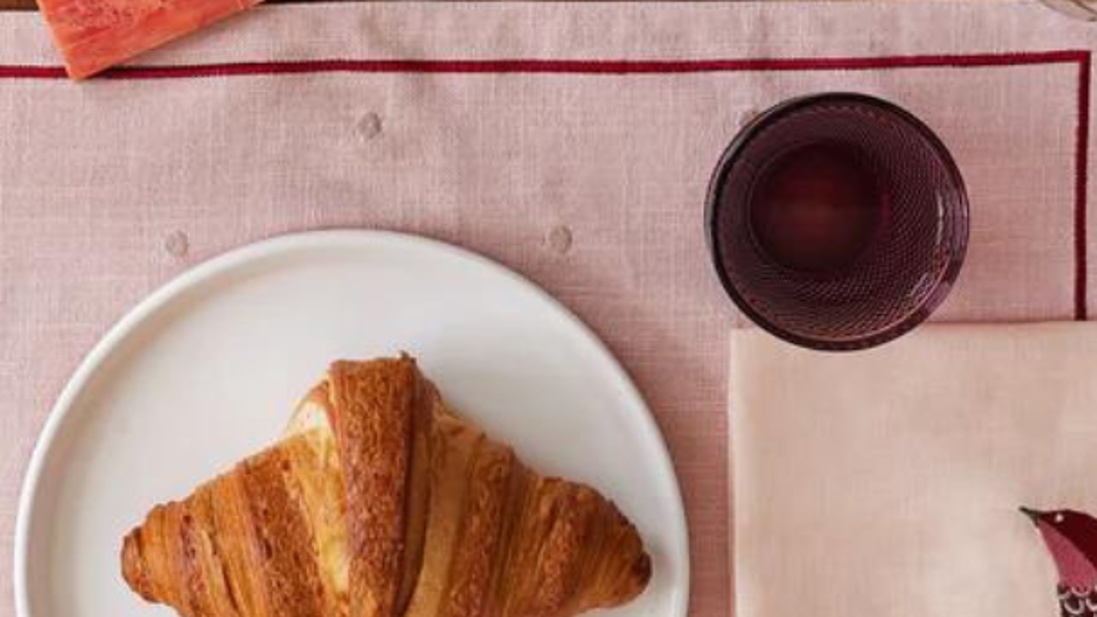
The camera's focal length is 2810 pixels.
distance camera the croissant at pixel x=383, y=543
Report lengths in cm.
86 cm.
